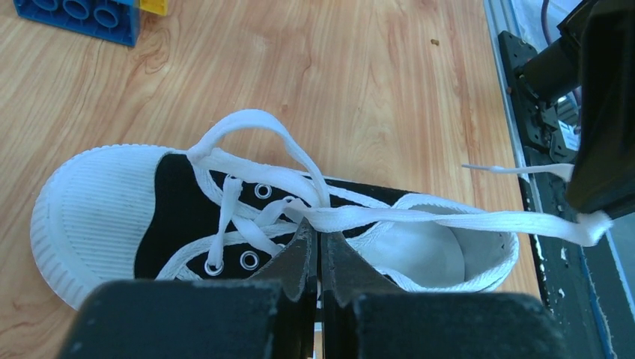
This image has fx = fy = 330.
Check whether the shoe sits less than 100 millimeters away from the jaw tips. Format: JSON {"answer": true}
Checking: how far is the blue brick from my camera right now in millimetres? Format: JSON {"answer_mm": 206}
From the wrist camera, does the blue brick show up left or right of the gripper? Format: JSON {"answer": "left"}
